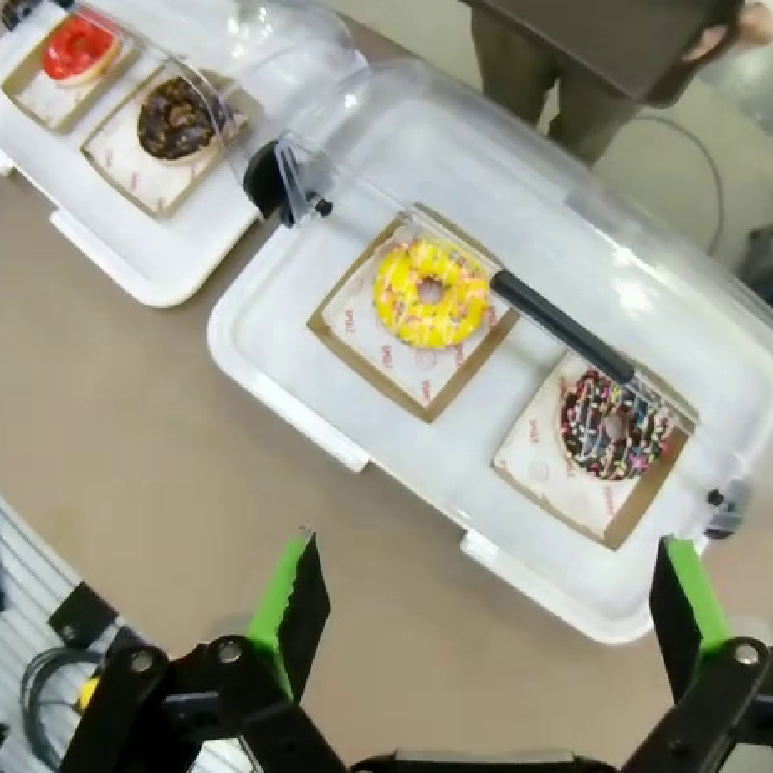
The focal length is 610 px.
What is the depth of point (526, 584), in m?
0.473
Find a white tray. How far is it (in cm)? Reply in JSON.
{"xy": [161, 258], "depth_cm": 48.8}
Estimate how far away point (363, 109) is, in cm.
34.6
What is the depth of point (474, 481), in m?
0.496
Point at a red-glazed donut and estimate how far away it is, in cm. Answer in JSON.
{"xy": [79, 52], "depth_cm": 47.9}
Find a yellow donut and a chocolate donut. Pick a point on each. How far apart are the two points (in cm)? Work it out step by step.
Yellow donut: pixel (429, 325), depth ≈ 47.8 cm
Chocolate donut: pixel (614, 430), depth ≈ 48.0 cm
Difference in the image plane ≈ 17.1 cm
Depth difference = 48.0 − 47.8 = 0.2 cm
Straight-line distance = √(difference in the image plane² + depth difference²) = √(17.1² + 0.2²) = 17.1 cm
